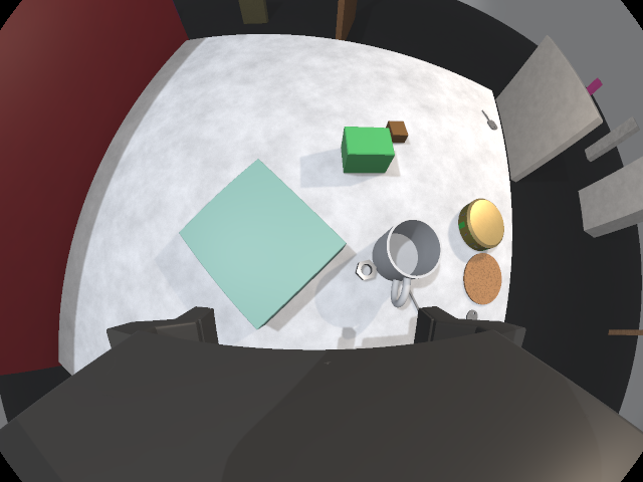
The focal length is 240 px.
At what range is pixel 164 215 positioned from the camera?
1.146 ft

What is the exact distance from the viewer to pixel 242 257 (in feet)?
0.945

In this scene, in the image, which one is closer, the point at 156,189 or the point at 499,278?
the point at 499,278

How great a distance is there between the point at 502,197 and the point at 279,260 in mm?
429

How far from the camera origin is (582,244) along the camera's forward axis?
3.676ft

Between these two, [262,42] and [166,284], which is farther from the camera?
[262,42]

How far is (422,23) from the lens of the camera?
62.15 inches

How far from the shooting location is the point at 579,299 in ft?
3.371

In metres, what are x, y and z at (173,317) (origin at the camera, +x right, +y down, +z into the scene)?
(-0.234, 0.122, 0.315)

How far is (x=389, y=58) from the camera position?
1.447 ft

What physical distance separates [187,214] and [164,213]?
2.00 inches

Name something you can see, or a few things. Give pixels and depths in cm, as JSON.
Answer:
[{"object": "can", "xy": [481, 225], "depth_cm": 32.0}, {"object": "mug", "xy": [408, 255], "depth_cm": 33.9}, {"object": "coaster", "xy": [482, 278], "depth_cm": 33.3}, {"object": "box", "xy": [260, 243], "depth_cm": 29.2}, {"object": "block", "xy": [366, 150], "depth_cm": 31.3}, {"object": "nut", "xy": [370, 265], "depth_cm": 32.7}]

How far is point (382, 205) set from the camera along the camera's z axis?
0.359 meters

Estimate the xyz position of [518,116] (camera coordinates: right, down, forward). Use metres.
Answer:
(1.349, -0.848, 1.081)

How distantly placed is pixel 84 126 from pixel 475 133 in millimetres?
849

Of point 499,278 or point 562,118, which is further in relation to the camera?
point 562,118

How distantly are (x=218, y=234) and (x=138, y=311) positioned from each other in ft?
0.730

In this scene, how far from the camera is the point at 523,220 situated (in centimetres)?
113.7
